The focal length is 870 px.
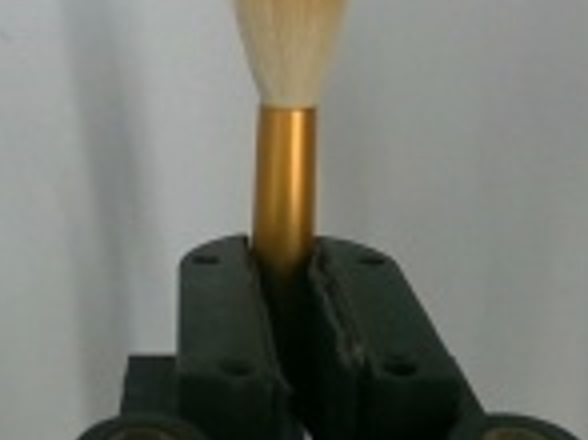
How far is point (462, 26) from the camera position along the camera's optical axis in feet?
0.48

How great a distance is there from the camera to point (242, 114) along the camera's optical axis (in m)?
0.14

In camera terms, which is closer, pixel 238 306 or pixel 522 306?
pixel 238 306

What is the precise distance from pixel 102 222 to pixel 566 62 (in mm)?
83

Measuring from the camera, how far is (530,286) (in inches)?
6.39

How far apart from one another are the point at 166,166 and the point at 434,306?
0.06 metres

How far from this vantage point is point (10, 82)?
0.14 m

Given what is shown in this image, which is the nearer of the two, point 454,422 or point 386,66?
point 454,422

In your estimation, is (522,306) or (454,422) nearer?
(454,422)

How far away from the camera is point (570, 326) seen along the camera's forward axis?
16.6cm

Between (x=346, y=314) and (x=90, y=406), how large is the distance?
0.270ft

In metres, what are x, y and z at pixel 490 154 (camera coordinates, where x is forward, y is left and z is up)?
(0.154, -0.033, 0.011)

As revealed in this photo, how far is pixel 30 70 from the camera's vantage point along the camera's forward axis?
0.443 feet

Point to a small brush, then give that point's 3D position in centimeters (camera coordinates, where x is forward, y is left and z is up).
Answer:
(290, 34), at (8.1, 0.1, 1.7)

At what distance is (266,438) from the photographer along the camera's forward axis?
7.3 centimetres

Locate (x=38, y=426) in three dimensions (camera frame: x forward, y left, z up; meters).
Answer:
(0.151, 0.046, -0.037)

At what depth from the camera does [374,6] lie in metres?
0.14

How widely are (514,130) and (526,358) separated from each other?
43 mm
